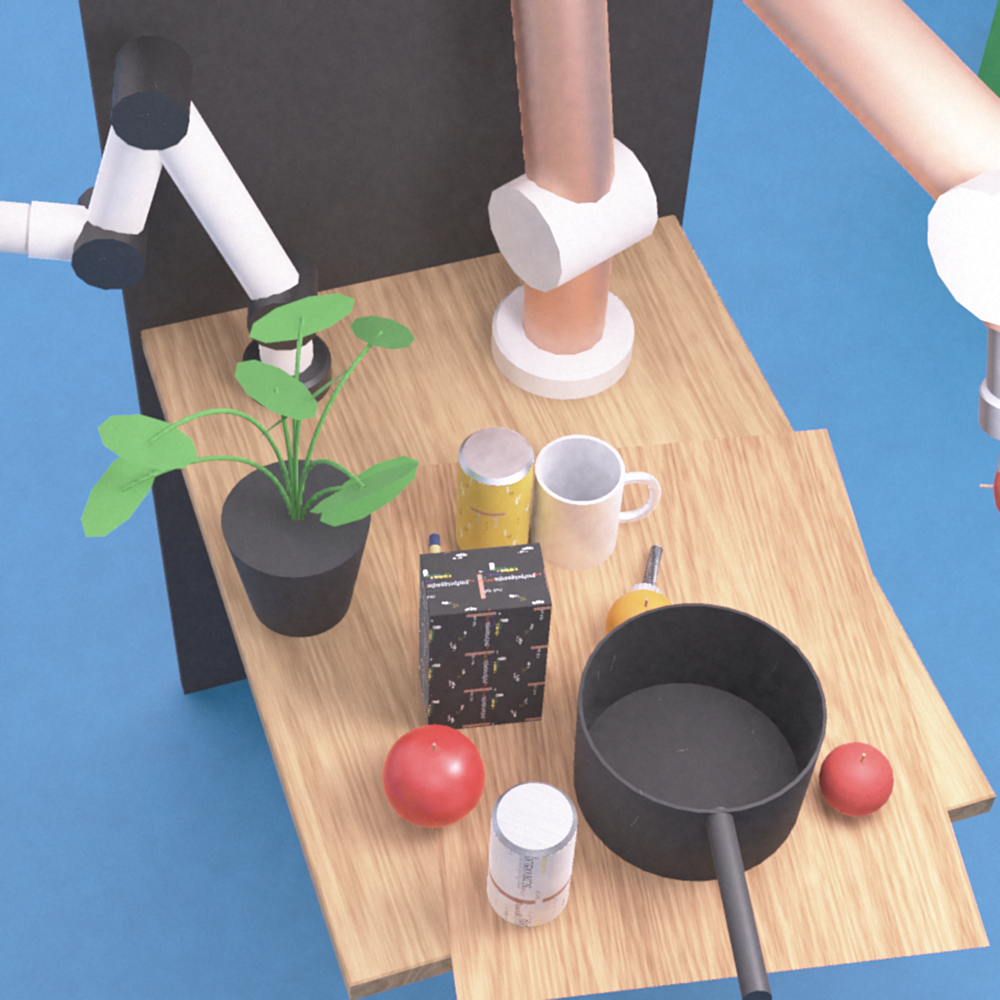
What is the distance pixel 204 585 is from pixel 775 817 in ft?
3.120

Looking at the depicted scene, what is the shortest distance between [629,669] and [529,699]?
0.294 feet

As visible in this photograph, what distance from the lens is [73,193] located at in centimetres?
313.3

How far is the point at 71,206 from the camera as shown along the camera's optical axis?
188.1 cm

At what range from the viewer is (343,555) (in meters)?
1.785

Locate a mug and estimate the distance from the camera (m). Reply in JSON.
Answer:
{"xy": [582, 480], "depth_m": 1.944}

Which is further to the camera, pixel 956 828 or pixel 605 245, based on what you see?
pixel 956 828

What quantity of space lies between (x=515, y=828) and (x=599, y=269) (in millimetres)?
584

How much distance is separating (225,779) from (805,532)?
0.879 meters

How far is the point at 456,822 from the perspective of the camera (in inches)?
68.13

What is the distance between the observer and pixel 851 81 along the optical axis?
4.975ft

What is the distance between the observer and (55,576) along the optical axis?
2.698 metres

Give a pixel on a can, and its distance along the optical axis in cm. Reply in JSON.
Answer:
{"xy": [494, 489], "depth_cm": 183.7}

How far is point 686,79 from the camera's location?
81.72 inches

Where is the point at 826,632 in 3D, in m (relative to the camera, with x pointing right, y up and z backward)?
(0.290, -0.118, -1.893)

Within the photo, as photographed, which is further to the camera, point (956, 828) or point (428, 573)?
point (956, 828)

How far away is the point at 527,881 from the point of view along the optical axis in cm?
163.9

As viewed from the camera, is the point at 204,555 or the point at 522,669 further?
the point at 204,555

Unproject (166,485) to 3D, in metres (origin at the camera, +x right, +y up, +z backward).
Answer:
(-0.358, 0.016, -2.283)
